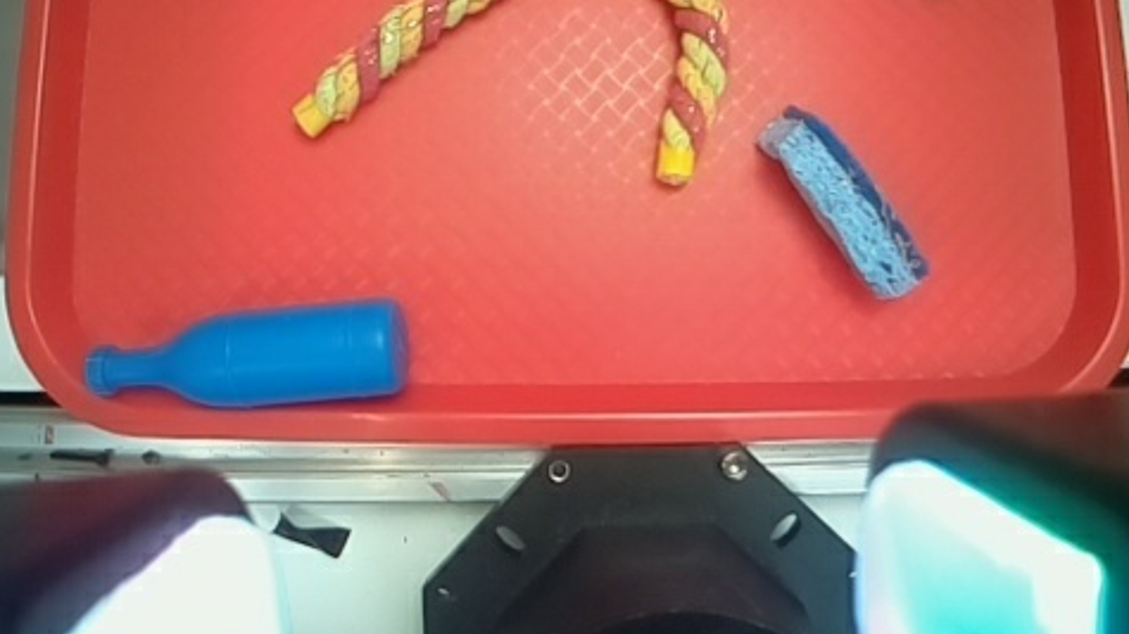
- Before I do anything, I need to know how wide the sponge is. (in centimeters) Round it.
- About 2 cm.
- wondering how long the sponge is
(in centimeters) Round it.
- About 7 cm.
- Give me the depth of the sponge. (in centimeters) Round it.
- About 27 cm.
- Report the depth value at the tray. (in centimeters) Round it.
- About 29 cm.
